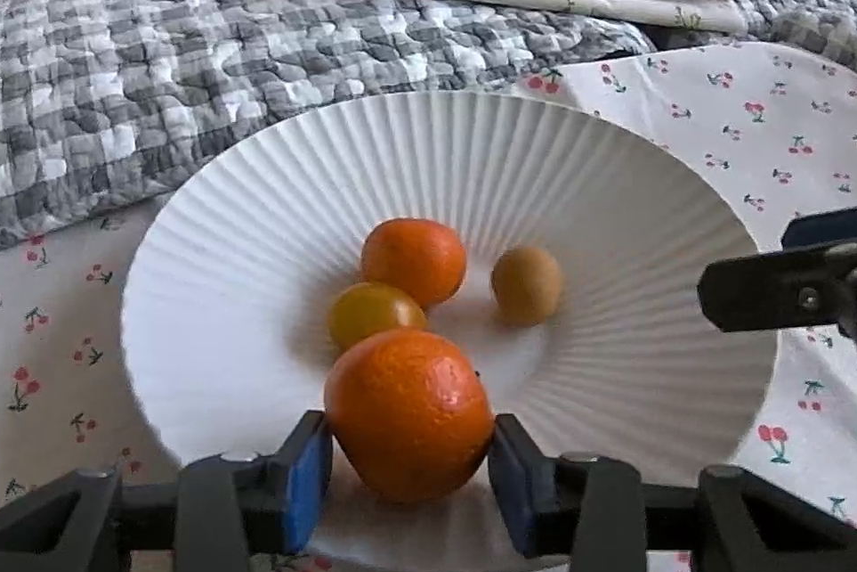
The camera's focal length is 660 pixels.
If this photo were rotated a quarter turn clockwise, which part would the white ribbed plate located at 241,265 end up in, top or bottom?

Top.

Taking max over x of the image's centre point and the white ribbed plate located at 241,265, which would be picked, the centre or the object?

The centre.

